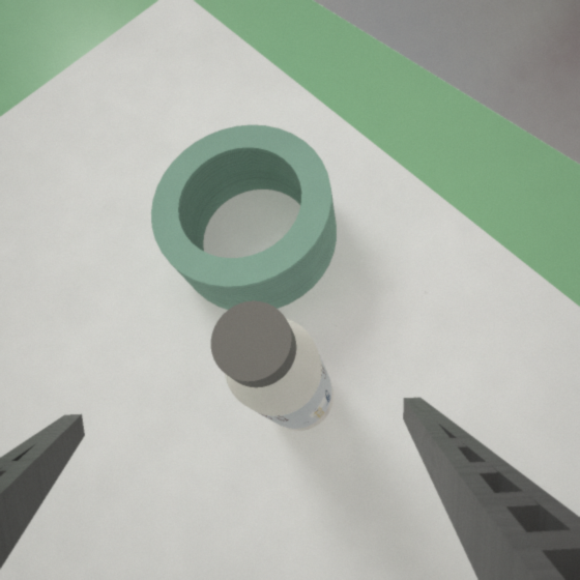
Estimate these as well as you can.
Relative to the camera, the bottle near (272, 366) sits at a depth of 0.171 meters.
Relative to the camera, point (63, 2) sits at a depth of 0.458 meters.
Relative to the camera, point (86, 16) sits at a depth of 0.446 meters.
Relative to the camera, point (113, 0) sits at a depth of 0.448 meters.
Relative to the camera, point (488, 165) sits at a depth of 0.328 meters.
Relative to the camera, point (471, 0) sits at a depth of 1.330 meters.
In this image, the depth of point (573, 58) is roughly 1.212 meters.
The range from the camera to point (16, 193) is 0.383 meters.
